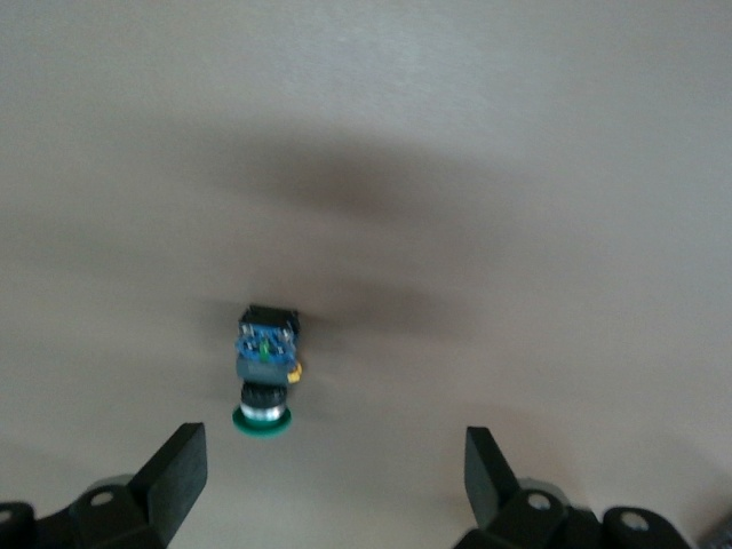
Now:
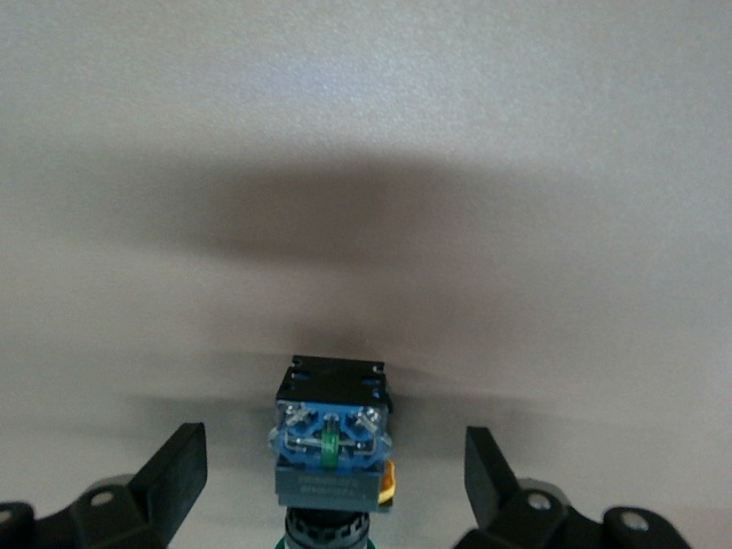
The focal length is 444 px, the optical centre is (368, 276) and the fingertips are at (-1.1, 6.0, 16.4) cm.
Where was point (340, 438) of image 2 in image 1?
[269, 346]
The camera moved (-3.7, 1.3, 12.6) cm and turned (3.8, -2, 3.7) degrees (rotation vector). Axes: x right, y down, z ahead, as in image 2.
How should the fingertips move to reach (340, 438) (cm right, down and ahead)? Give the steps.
In image 1: (269, 346)
Lens distortion: small
With the camera's turn undone = (269, 346) rotated by (-3.8, 2, -3.7) degrees = (290, 382)
Parallax in y = 382 - 438 = -56 px
Pixels from centre = 382 - 276 = 106 px
Depth = (focal length · move down - pixels from centre · move ahead) / parallax = (444 · 1.3 - 106 · 12.6) / (-56) = (577.2 - 1335.6) / (-56) = -758.4 / (-56) = 13.5 cm
Right of the camera = (x - centre x) · depth / focal length = (340 - 368) · 13.5 / 444 = -0.9 cm
Down from the camera = (y - centre y) · depth / focal length = (438 - 276) · 13.5 / 444 = 4.9 cm
From the fingertips = (right, down, depth) - fingertips = (-0.9, 4.9, 13.5) - (-1.1, 6.0, 16.4) = (0.2, -1.1, -2.9) cm
If I closed now, would that point be between the fingertips? maybe
